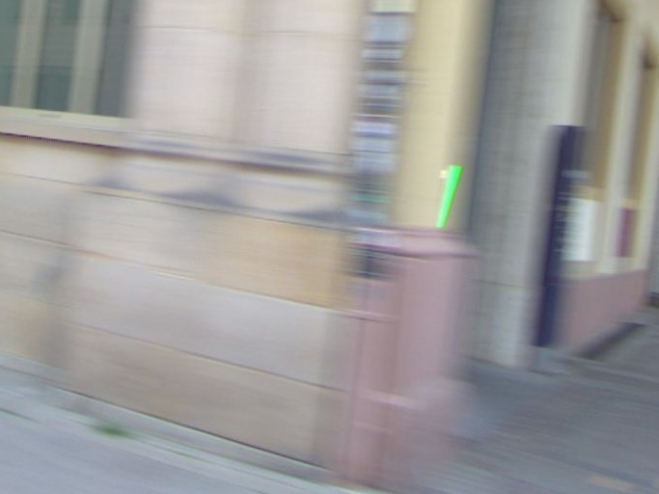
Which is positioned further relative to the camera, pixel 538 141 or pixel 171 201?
pixel 538 141

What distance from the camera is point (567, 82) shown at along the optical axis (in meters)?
8.61

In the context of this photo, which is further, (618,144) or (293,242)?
(618,144)

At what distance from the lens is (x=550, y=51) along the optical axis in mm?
7768

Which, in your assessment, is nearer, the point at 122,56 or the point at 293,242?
the point at 293,242

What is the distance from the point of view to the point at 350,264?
4.51 metres

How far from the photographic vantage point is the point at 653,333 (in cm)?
1205

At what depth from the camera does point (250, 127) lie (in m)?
4.89

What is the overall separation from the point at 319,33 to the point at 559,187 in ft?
13.1

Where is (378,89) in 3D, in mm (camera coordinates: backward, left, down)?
(-4532, -224, -718)

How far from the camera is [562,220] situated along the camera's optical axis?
26.4 feet

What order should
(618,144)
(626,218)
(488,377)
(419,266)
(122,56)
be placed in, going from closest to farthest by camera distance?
(419,266)
(488,377)
(618,144)
(626,218)
(122,56)

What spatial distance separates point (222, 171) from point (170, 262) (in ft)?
1.76

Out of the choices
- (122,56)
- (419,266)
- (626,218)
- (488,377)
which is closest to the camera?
(419,266)

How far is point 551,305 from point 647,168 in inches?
271

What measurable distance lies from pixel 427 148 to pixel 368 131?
1.15 feet

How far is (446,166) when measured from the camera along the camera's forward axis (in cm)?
497

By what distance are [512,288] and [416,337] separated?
3413 mm

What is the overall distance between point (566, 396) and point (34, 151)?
4263 mm

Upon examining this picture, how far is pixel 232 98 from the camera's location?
5.00 metres

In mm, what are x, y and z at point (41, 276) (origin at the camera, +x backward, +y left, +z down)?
(-5700, 1766, 176)

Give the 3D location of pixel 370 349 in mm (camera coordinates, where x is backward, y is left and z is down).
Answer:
(-4456, -178, 448)

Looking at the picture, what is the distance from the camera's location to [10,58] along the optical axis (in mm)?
6362
